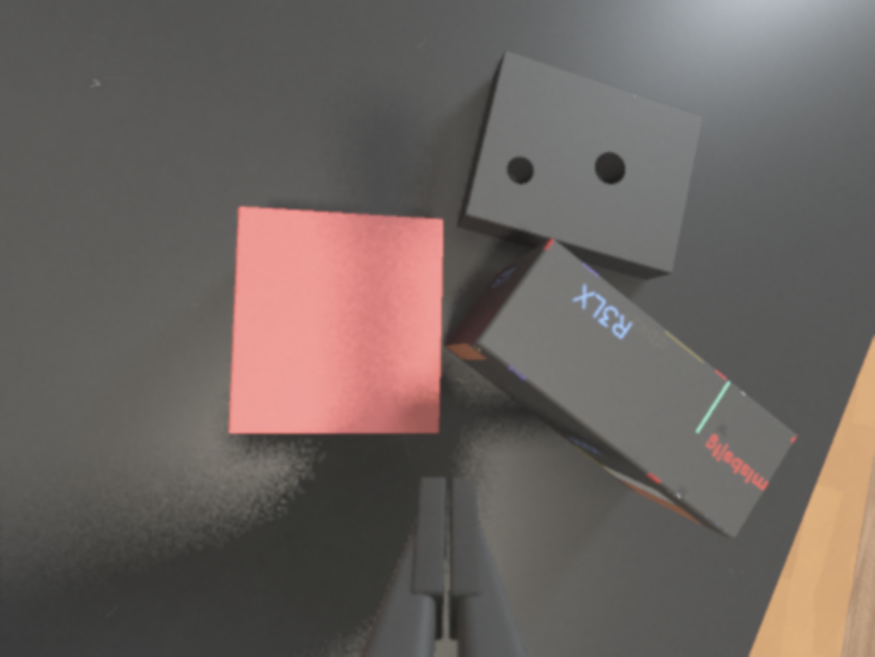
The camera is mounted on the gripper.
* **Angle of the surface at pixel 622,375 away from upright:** 90 degrees
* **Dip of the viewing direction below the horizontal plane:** 81 degrees
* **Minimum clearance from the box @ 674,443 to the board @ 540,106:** 1.4 centimetres
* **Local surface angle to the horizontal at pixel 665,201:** 0 degrees
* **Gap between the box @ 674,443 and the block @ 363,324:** 0.8 centimetres
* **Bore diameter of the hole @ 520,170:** 1.2 centimetres
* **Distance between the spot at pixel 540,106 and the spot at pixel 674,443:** 14.1 centimetres
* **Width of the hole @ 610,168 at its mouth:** 1.4 centimetres
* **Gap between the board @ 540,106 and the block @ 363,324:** 1.7 centimetres
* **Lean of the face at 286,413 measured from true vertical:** 90 degrees
